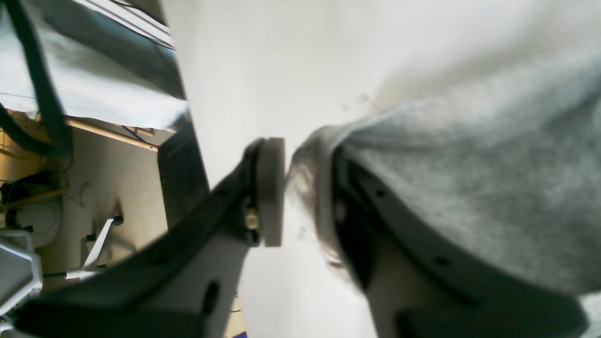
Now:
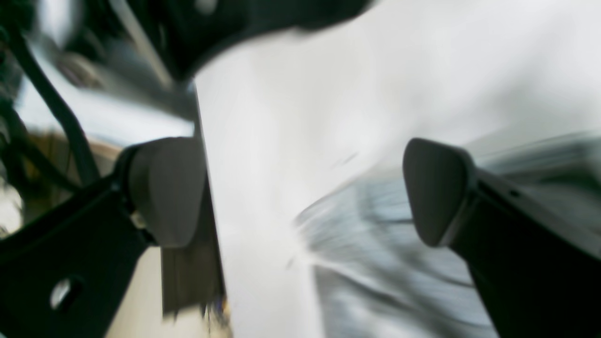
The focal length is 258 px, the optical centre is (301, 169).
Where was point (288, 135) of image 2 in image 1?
[292, 75]
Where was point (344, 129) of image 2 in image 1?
[367, 56]
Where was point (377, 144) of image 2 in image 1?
[413, 70]
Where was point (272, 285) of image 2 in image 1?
[284, 259]
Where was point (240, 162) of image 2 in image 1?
[236, 116]
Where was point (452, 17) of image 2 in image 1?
out of view
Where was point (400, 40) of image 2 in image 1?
out of view
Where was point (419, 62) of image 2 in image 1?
out of view
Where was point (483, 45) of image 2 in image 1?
out of view
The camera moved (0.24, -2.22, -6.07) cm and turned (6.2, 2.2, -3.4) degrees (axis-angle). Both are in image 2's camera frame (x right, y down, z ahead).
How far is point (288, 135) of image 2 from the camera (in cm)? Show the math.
Same point in image 1: (292, 75)
Lens distortion: small
With the camera's turn undone = (292, 75) rotated by (-6.2, -2.2, 3.4) degrees = (287, 105)
Shift in y = 105 - 135 = -30 px
Pixels from centre = 105 - 169 = -64 px
Depth = (focal length * move down - pixels from centre * move ahead) / shift = (258 * (-2.22) - (-64) * (-6.07)) / (-30) = (-572.76 - 388.48) / (-30) = -961.24 / (-30) = 32.0 cm
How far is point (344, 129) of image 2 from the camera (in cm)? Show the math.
Same point in image 1: (367, 56)
Lens distortion: small
With the camera's turn undone = (367, 56) rotated by (-6.2, -2.2, 3.4) degrees = (360, 92)
Shift in y = 92 - 129 = -37 px
Pixels from centre = 92 - 169 = -77 px
Depth = (focal length * move down - pixels from centre * move ahead) / shift = (258 * (-2.22) - (-77) * (-6.07)) / (-37) = (-572.76 - 467.39) / (-37) = -1040.15 / (-37) = 28.1 cm
